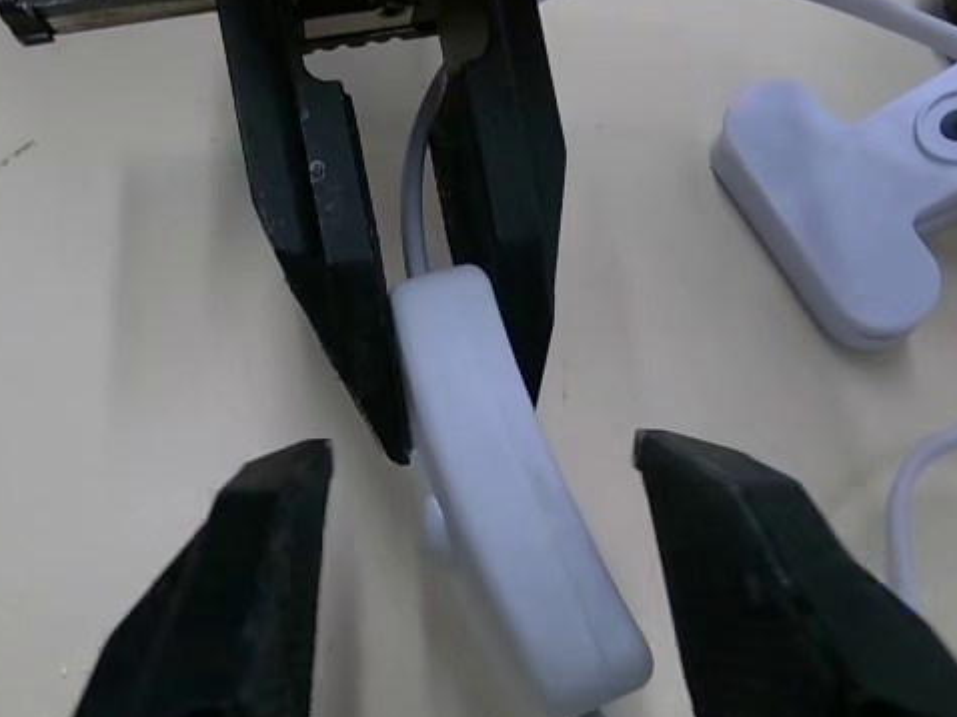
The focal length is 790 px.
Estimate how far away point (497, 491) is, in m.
0.088
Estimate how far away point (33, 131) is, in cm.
18.2
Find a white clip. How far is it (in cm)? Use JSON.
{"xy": [859, 211], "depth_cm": 19.4}
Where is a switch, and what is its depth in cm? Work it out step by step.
Position in the image: (509, 541)
Endpoints: (402, 285), (589, 711)
Size in the image = √((589 − 402)² + (711 − 285)²) = 465 px
Real size ≈ 5.5 cm
Distance from the camera = focal length × real size ÷ size in the image = 790 × 5.5 ÷ 465 = 9.3 cm
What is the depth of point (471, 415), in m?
0.093
